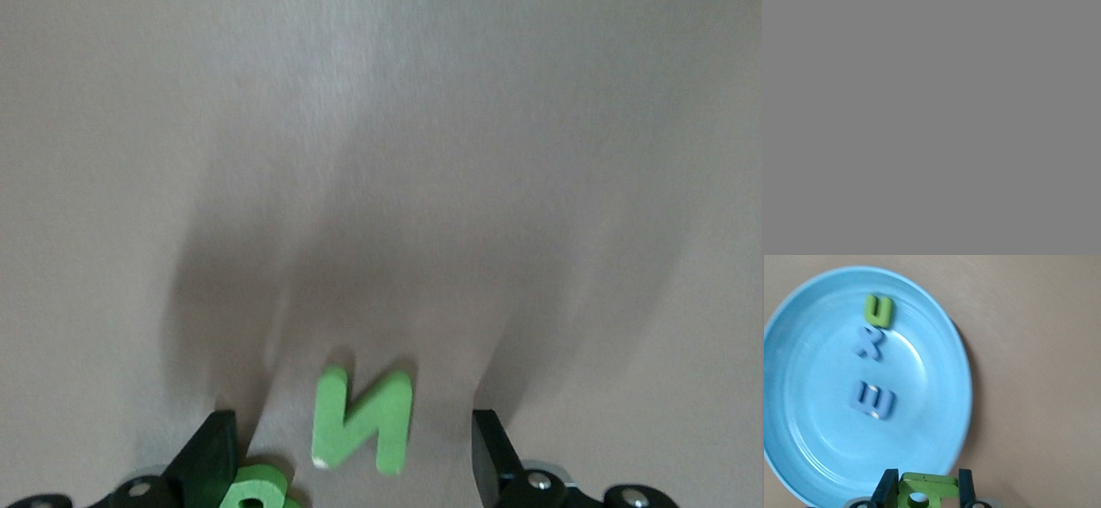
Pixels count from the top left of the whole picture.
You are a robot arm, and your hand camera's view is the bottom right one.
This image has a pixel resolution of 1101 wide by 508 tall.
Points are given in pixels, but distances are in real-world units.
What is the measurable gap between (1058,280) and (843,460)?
0.733 ft

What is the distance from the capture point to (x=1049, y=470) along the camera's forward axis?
0.20m

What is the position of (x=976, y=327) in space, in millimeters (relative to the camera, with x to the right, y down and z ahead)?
(34, -42, 219)

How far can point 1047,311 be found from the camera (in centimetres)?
20.3

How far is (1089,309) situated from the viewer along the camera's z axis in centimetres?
19.4

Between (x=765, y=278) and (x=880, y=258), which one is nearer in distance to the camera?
(x=880, y=258)

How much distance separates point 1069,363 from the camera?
19.7cm

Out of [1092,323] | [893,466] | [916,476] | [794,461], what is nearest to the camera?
[916,476]

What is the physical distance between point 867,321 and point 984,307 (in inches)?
3.78

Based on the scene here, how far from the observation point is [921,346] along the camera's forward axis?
225 mm

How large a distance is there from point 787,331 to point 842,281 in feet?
0.23

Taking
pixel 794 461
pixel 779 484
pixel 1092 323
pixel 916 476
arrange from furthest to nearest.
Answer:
pixel 779 484 > pixel 794 461 > pixel 1092 323 > pixel 916 476

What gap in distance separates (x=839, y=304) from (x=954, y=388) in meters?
0.13

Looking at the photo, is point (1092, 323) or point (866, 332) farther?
point (866, 332)

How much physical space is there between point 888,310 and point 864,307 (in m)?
0.03

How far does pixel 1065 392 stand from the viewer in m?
0.20

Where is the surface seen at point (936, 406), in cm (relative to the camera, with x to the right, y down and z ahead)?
(0.3, 1.9, 21.9)

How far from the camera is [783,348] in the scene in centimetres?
26.0

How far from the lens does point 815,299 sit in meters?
0.25

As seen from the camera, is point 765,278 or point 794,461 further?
point 765,278

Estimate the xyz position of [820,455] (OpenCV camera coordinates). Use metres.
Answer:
(-0.099, 0.065, 0.252)

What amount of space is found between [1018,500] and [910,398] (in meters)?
0.11

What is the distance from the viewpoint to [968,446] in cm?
21.9
